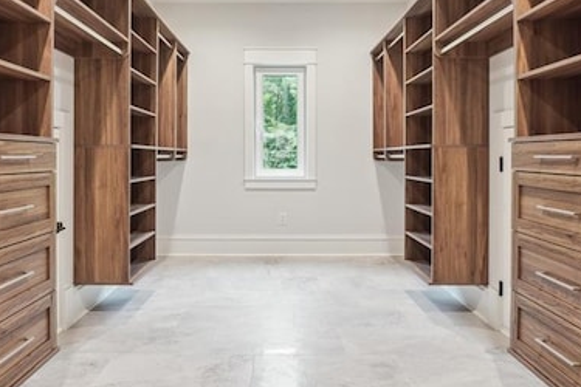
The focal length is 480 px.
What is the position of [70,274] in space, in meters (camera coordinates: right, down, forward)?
(-1.46, 0.53, 3.18)

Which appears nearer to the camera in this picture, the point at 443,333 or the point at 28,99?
the point at 28,99

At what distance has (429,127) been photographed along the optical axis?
3.95 m

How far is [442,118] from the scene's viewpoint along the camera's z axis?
126 inches

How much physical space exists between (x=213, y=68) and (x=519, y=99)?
12.6 feet

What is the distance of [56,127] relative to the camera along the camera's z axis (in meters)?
2.88

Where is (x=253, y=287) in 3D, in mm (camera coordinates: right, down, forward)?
(-318, 784, 4102)

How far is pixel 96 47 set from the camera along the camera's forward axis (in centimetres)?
300

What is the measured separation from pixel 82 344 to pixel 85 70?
67.7 inches

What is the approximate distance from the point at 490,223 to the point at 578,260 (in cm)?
170

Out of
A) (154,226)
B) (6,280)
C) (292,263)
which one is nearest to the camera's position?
(6,280)

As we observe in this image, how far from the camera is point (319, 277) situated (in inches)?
175

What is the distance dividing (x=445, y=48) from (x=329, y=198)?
8.38 feet

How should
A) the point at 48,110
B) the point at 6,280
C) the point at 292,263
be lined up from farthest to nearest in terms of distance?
1. the point at 292,263
2. the point at 48,110
3. the point at 6,280

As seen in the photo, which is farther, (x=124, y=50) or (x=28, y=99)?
(x=124, y=50)

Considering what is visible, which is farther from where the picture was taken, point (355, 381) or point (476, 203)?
point (476, 203)

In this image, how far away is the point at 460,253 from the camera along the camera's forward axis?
3.31 metres

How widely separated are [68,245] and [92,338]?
621mm

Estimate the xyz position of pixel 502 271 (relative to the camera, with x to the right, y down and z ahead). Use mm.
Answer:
(1370, 498, 3162)

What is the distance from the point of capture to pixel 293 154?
5.45m

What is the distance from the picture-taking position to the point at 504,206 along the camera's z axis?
10.1ft

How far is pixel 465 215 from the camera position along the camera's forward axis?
329cm

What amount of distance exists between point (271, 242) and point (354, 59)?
2.23 metres
